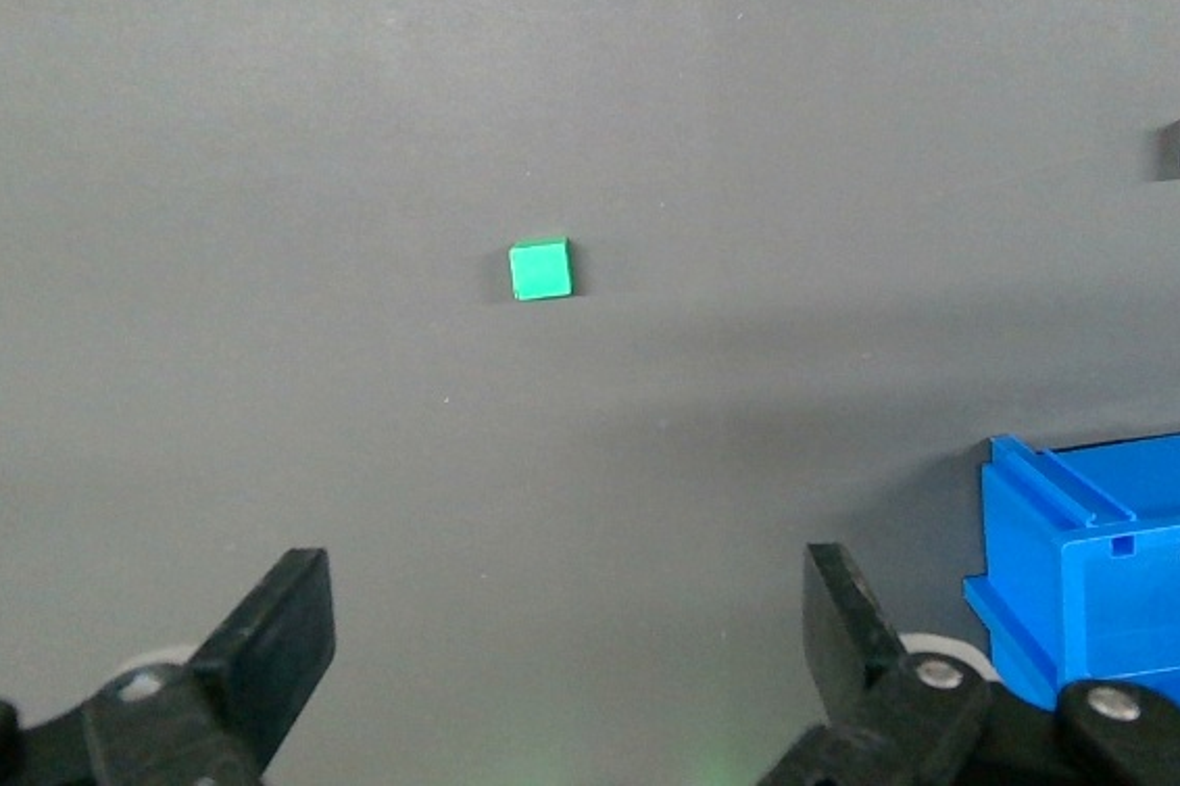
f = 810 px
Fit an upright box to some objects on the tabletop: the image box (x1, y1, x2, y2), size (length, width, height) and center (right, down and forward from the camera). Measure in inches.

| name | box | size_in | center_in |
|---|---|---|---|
| green cube | [509, 238, 573, 300] | [1.6, 1.6, 0.8] | [-1.3, -3.4, 22.0] |

